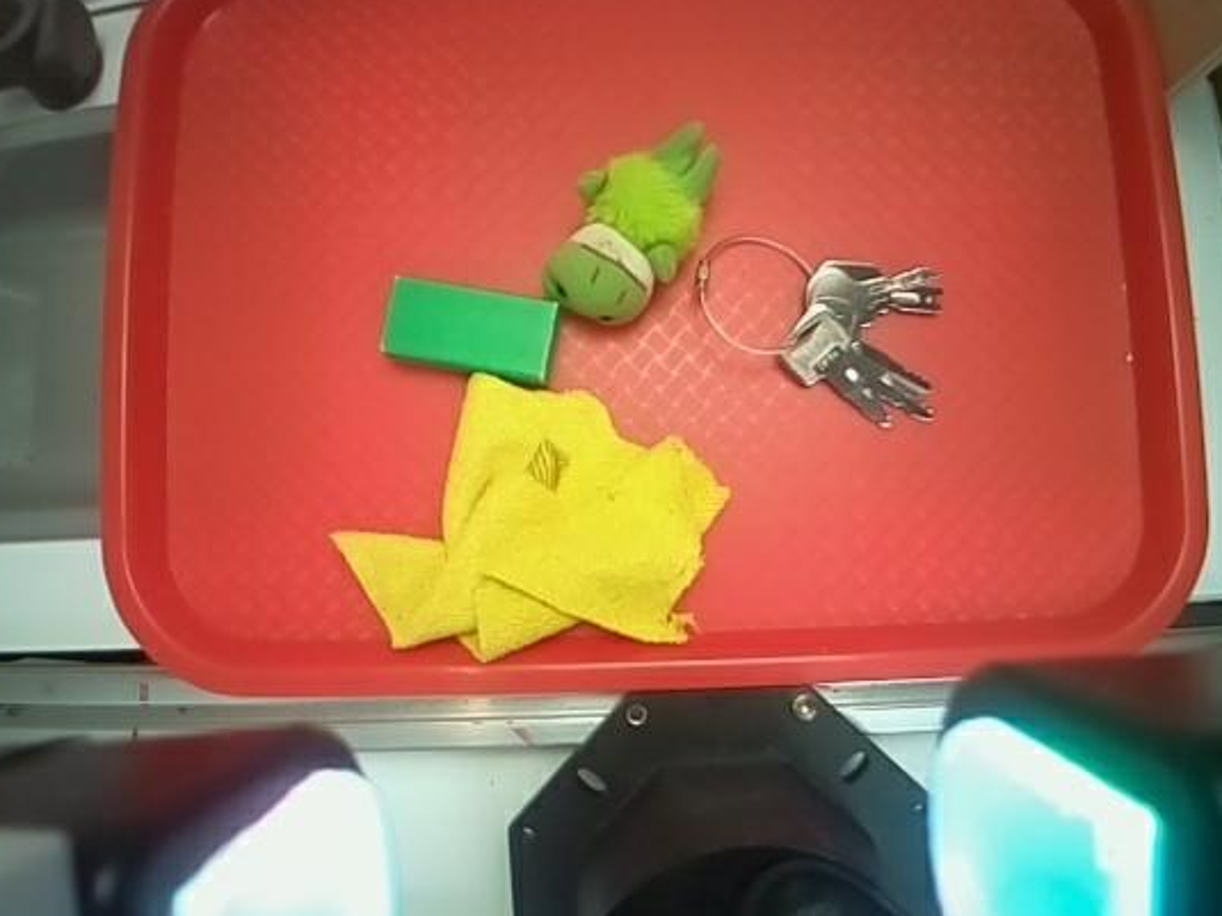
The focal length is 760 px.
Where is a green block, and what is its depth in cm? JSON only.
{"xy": [467, 327], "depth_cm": 26.5}
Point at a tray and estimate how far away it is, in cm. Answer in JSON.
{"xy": [981, 87], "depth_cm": 29.0}
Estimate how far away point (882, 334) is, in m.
0.284
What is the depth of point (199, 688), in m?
0.273
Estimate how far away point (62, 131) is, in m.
0.283
